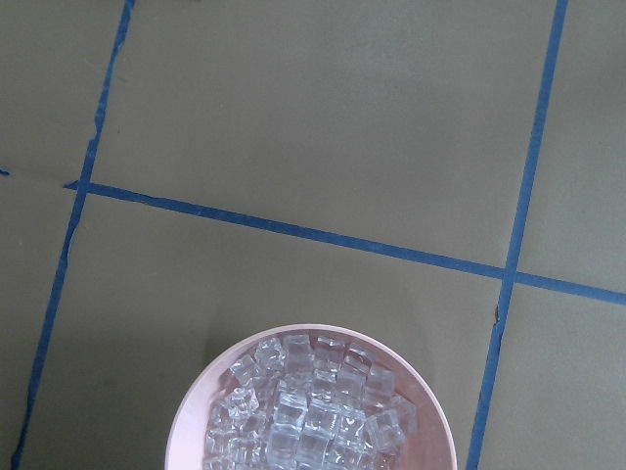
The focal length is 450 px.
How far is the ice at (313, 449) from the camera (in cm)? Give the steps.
Actual size ≈ 2.1 cm
Opposite edges: (299, 444), (325, 453)
Size in pixels = √((325 − 299)² + (453 − 444)²) = 28 px
Distance = focal length × actual size ÷ size in pixels = 450 × 2.1 ÷ 28 = 33.8 cm
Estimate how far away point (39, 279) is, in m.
0.426
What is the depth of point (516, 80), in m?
0.419
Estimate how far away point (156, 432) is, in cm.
41.2
